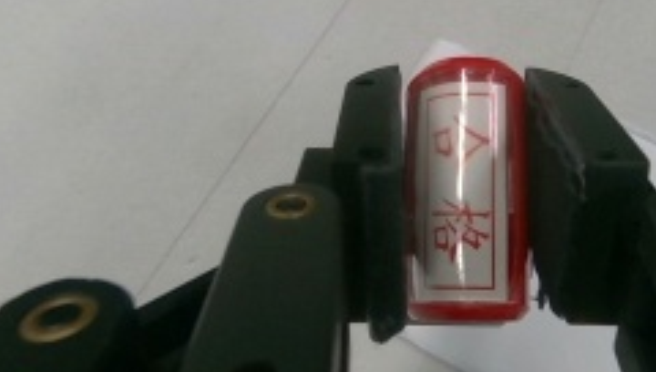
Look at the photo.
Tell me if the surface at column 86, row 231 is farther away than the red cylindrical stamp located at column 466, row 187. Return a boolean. true
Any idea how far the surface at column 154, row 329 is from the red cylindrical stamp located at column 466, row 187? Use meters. approximately 0.053 m
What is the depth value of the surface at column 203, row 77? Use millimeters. approximately 233 mm
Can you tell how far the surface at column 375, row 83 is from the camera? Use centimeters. approximately 10.9 cm
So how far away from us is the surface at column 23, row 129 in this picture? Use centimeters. approximately 23.0 cm
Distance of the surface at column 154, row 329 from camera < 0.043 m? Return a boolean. false
